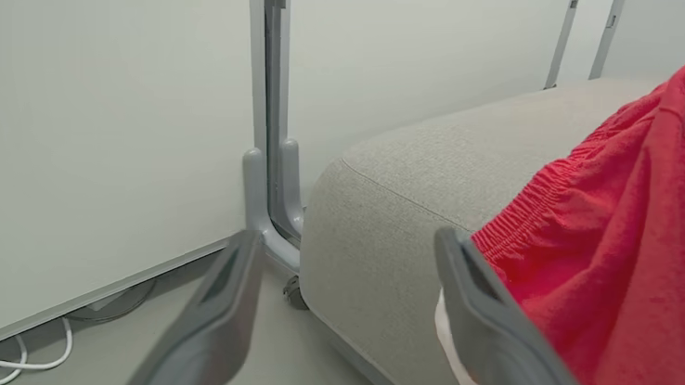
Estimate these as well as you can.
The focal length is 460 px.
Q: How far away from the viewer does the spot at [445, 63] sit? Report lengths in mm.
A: 1074
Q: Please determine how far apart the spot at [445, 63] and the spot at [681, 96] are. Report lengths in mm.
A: 948
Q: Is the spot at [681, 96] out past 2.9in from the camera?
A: yes
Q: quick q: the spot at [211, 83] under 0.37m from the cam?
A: no
